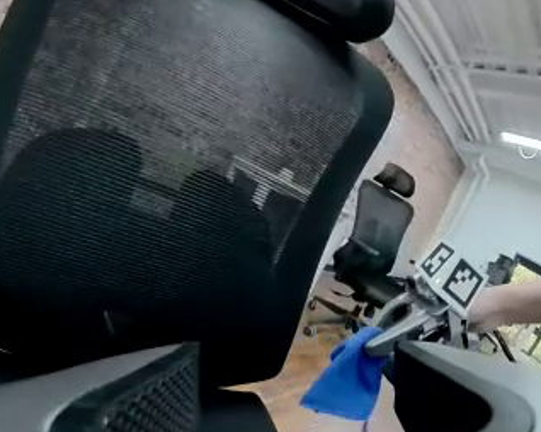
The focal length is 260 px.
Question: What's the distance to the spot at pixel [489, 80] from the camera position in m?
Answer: 2.04

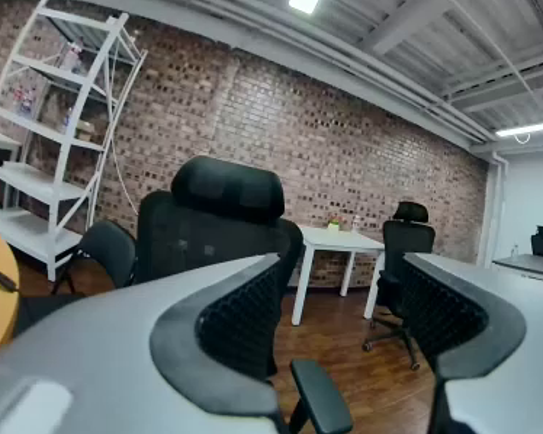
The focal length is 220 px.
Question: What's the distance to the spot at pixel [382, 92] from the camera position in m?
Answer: 2.19

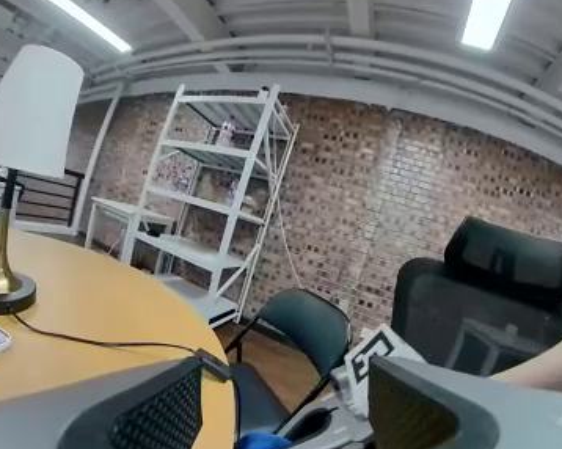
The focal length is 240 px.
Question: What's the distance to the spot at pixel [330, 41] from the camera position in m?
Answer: 1.63

